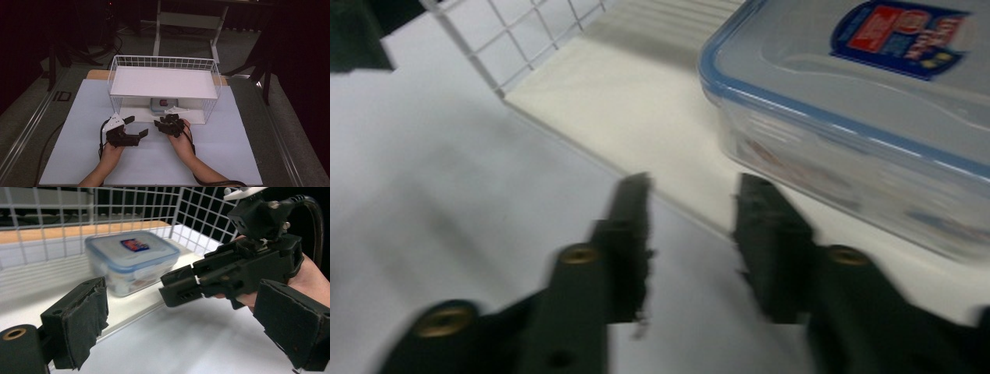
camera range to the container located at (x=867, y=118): 3.9 in
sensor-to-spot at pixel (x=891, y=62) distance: 4.2 in
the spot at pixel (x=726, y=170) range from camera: 6.3 in
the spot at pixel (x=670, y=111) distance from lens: 7.4 in
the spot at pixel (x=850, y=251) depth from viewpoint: 2.8 in
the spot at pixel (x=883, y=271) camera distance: 2.6 in
